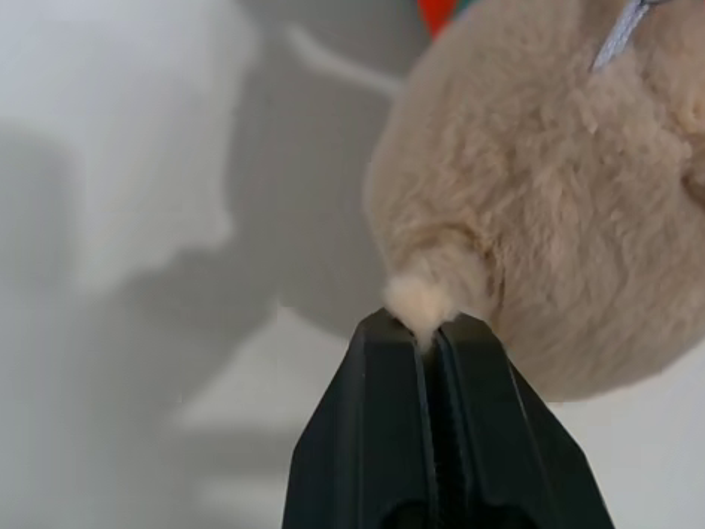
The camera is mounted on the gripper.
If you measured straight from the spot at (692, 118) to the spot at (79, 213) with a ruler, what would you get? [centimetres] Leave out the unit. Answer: 16.2
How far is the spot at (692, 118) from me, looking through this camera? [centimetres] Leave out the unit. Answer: 9.8
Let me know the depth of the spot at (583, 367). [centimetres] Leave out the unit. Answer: 10.5
